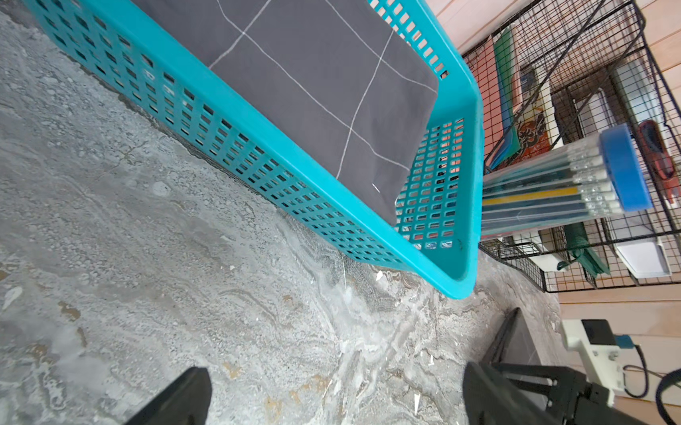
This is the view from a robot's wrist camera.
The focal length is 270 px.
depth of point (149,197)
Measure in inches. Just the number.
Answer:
7.0
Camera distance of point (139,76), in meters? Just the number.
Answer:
0.147
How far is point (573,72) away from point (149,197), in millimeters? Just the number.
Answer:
655
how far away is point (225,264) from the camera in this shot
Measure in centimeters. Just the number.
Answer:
19.7
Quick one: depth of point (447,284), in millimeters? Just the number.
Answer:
185
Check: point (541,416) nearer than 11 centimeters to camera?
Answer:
yes
